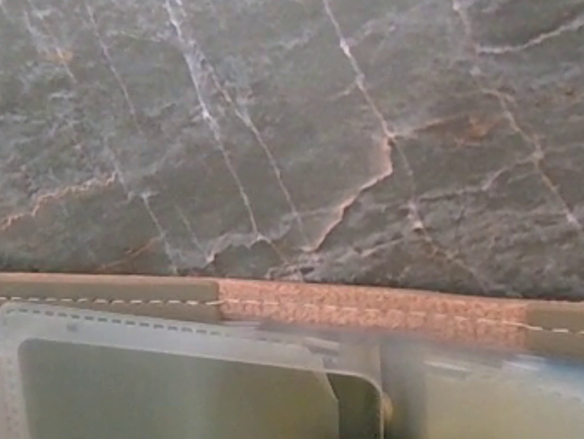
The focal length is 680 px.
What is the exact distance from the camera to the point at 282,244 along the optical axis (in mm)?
94

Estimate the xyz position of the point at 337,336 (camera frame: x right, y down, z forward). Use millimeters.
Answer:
(6, 16, 91)

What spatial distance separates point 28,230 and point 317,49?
0.184 ft

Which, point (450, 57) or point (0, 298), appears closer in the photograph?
point (450, 57)

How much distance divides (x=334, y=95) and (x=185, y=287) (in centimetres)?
3.5

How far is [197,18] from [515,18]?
41 millimetres

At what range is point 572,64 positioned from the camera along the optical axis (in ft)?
0.242

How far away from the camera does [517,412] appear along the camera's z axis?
8.2cm

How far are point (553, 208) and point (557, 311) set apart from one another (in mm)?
13

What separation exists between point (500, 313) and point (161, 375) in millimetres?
51

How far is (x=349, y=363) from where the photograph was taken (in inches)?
3.54

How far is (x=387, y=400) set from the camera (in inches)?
3.51

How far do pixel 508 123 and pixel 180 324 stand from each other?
0.054m

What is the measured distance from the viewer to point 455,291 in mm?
86

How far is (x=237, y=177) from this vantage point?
9.4cm

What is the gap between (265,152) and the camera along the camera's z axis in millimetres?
91

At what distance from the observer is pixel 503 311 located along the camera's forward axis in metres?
0.082

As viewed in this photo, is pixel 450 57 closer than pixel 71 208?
Yes

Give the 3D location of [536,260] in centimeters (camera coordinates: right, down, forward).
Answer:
(3.0, 0.5, 8.1)

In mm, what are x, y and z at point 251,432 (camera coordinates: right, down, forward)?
(-6, 31, 99)

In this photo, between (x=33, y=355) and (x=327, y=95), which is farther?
(x=33, y=355)
